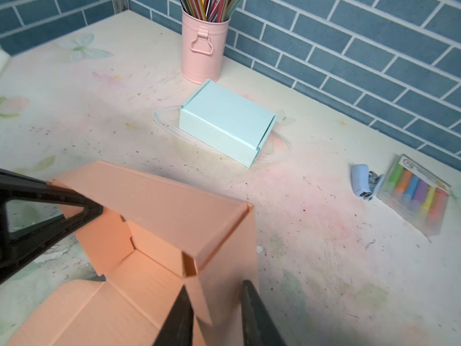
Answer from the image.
alignment move for the slanting lid located at x=214, y=103? Give it in m. A rough figure will do. right 0.00, then up 0.04
What move in the gripper's own frame would carry the fingertips to the box located at x=226, y=121? Give it in m. A rough figure will do. right 0.02, then up 0.02, then forward 0.28
In the direction the gripper is pointing, how far off is the slanting lid located at x=214, y=103? Give it in m. A rough figure will do. Number only. 0.32
